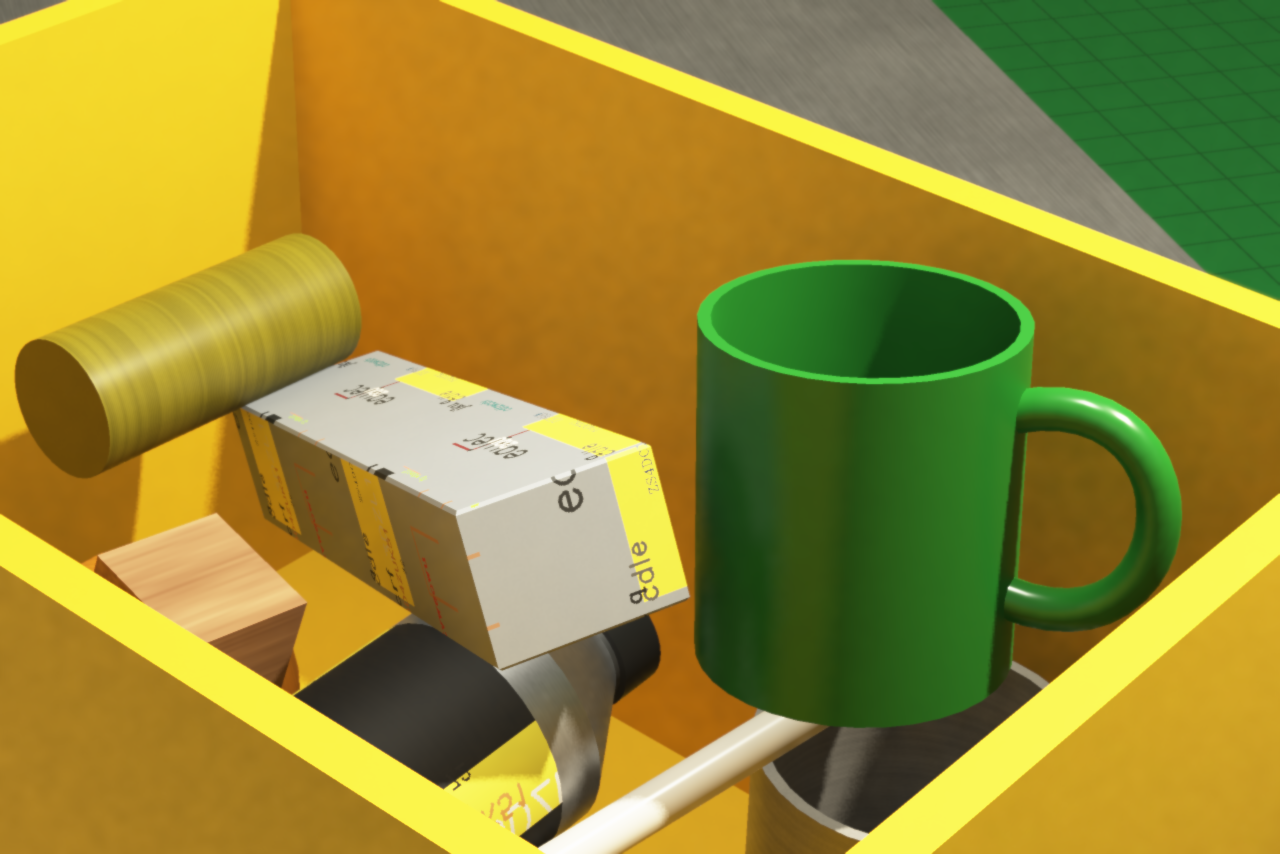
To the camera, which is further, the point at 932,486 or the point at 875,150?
the point at 875,150

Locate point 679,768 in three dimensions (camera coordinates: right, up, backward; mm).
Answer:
(9, -79, -599)

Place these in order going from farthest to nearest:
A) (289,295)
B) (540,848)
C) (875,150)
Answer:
1. (289,295)
2. (875,150)
3. (540,848)

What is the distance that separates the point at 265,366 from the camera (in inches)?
27.29

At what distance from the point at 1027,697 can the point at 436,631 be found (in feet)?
0.508

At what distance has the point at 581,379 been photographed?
743 millimetres

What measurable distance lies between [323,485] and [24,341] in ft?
0.456

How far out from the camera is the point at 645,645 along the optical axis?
0.626 metres

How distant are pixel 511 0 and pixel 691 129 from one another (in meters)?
0.618

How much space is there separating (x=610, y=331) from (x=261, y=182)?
129 millimetres

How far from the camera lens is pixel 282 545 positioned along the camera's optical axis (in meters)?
0.854

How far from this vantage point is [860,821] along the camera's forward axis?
0.683 metres

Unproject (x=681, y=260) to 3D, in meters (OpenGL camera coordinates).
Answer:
(0.011, 0.045, -0.696)

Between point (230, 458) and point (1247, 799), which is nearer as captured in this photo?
point (1247, 799)

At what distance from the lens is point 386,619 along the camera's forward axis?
0.836 metres

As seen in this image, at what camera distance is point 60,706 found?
1.619 ft

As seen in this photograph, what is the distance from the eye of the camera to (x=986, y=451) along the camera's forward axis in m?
0.558

